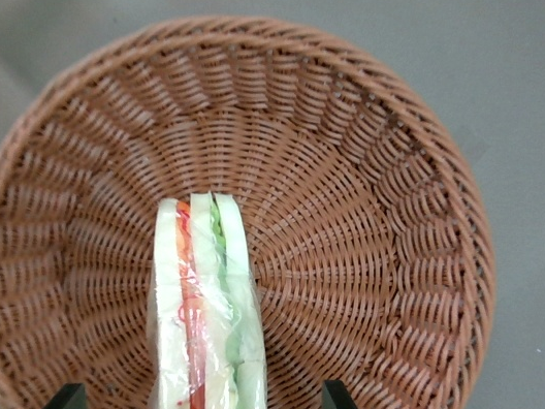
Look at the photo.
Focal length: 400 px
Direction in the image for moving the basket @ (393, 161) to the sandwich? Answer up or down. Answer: down
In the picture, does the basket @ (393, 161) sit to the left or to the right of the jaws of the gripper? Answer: right
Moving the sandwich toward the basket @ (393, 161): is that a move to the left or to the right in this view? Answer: right
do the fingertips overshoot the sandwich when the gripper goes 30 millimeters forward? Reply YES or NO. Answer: YES
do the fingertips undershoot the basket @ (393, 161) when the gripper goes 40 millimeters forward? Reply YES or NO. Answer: YES
